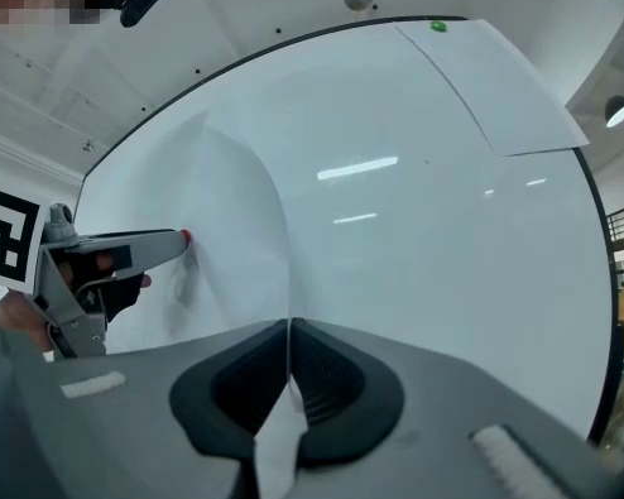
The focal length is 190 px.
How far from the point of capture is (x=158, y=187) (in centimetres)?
23.7

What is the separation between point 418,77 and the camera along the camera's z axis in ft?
0.556

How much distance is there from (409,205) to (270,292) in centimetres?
15.1

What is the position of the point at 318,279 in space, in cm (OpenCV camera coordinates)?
(0.6, 2.7, 17.1)

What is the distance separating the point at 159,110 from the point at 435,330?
0.603 meters

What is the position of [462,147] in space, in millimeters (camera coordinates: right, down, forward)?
(158, -98, 153)

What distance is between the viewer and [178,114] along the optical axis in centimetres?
25.9

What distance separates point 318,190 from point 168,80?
2.735m

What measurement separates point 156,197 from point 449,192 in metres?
0.381

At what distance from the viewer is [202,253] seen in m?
0.201

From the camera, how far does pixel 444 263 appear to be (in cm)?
15.0

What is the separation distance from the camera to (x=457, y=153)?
15.4 centimetres

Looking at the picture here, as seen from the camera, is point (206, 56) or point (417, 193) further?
point (206, 56)

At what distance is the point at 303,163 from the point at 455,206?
154 mm

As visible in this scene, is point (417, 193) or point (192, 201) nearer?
point (417, 193)

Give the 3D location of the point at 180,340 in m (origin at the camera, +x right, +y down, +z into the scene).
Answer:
(-0.157, 0.116, 0.194)

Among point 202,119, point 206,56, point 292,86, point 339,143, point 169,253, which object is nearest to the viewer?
point 169,253

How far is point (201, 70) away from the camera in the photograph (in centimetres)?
139.4

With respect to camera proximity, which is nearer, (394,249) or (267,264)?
(394,249)

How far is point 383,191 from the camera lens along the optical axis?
167 millimetres

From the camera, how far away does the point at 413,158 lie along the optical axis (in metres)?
0.164

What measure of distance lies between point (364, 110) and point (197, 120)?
0.866ft

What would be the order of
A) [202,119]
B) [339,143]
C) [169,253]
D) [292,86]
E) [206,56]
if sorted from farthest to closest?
[206,56] → [202,119] → [292,86] → [339,143] → [169,253]
